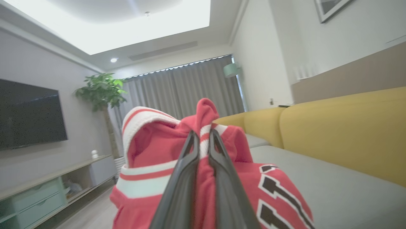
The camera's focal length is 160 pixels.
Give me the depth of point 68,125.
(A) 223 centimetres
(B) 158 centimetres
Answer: (A)
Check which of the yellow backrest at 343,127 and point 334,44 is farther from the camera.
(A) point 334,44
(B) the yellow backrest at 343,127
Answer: (A)
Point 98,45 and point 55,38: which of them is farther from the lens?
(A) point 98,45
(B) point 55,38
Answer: (A)
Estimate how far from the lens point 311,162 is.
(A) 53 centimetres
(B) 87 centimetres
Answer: (B)
